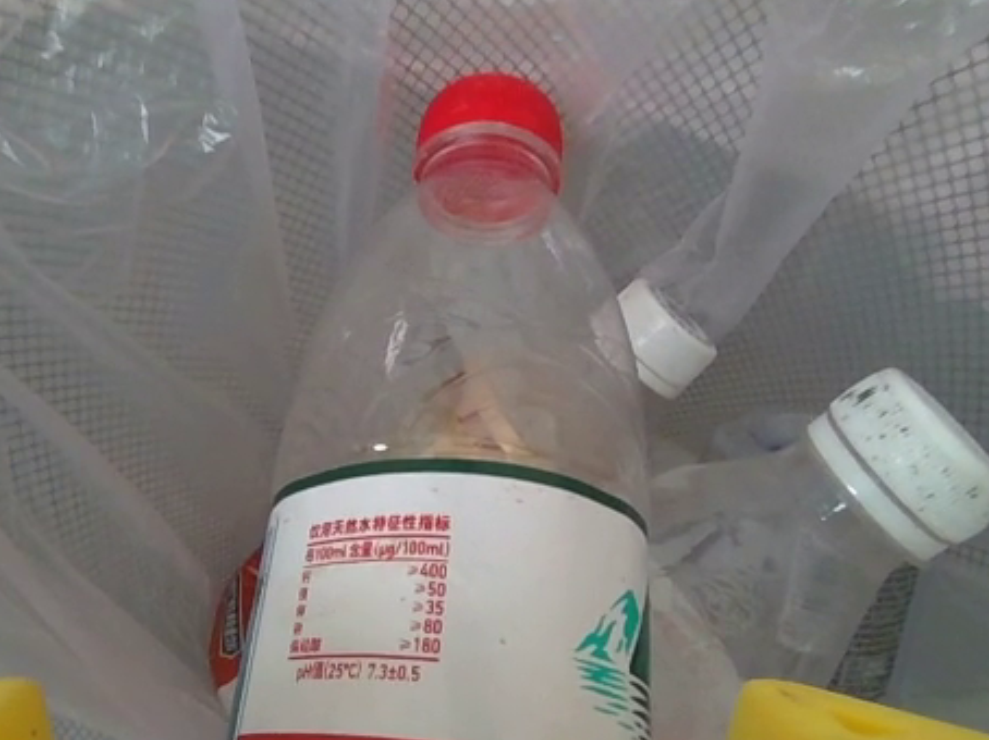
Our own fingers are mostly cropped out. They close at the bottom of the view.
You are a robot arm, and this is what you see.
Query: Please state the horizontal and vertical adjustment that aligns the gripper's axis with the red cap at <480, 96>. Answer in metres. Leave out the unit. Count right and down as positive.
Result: (0.019, -0.052)
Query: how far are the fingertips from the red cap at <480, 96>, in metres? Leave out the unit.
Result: 0.125
